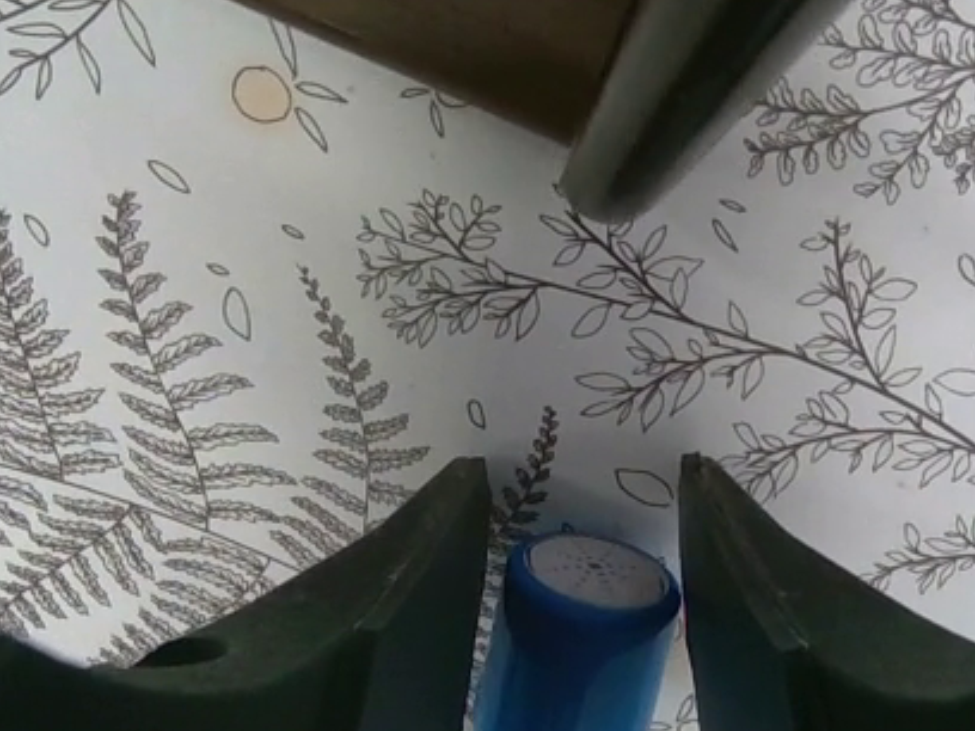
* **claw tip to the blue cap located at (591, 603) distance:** 3 cm
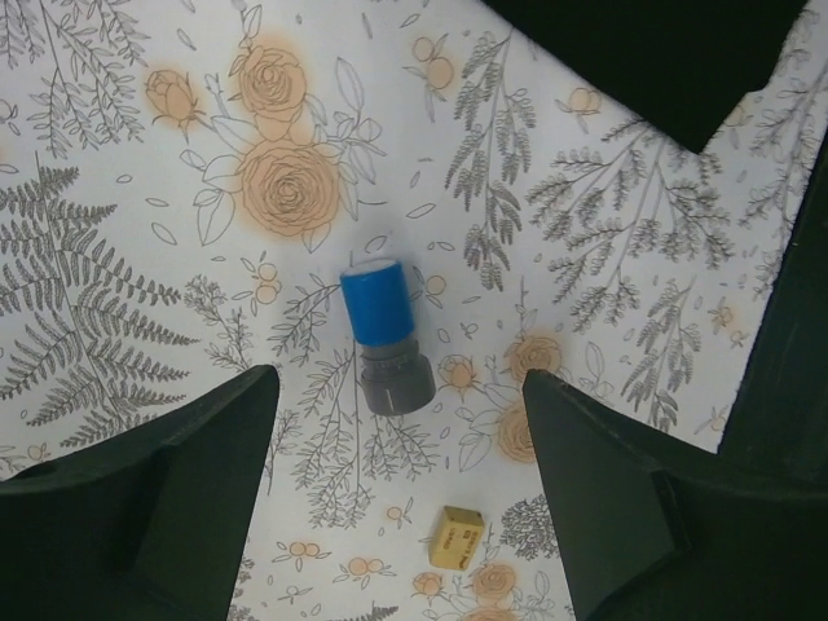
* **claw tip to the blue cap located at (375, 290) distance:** 6 cm
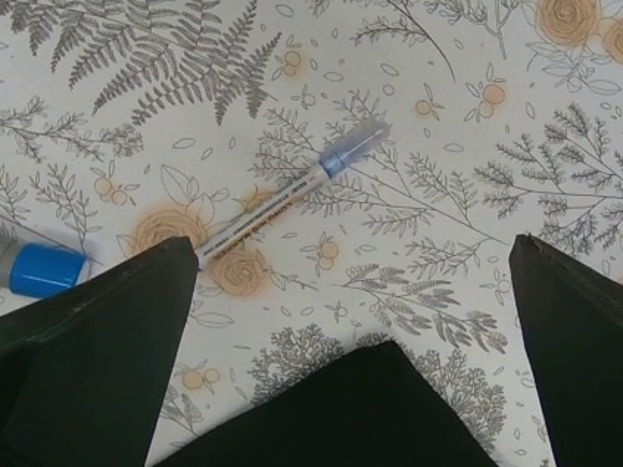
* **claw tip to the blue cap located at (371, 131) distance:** 18 cm
